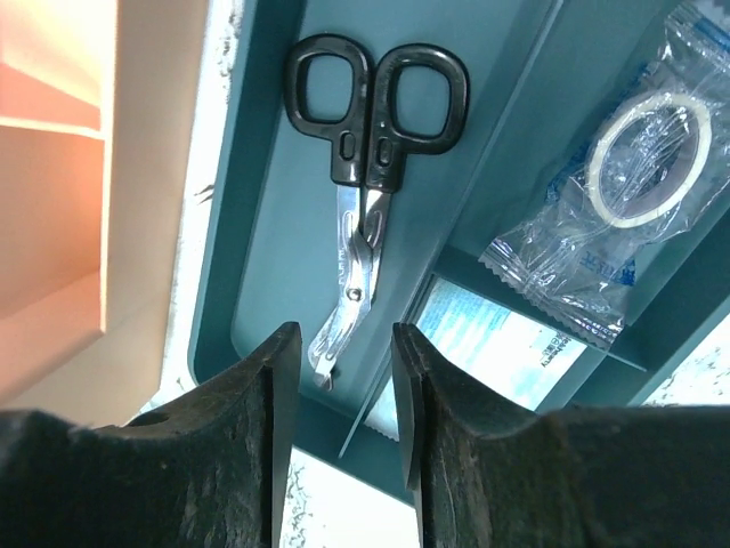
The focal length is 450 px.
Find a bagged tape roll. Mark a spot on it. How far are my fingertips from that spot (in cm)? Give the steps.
Where the fingertips would meet: at (346, 331), depth ~ 14.9 cm
Bagged tape roll: at (640, 210), depth ~ 12.8 cm
Ahead = object depth - fingertip depth = 12.8 - 14.9 = -2.1 cm
Right of the fingertips ~ 8.6 cm
Down from the fingertips ~ -3.7 cm
Straight-line distance = sqrt(ahead**2 + right**2 + down**2) = sqrt((-2.1)**2 + 8.6**2 + (-3.7)**2) = 9.6 cm
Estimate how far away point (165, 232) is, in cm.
19.0
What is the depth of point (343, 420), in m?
0.21
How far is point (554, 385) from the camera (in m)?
0.17
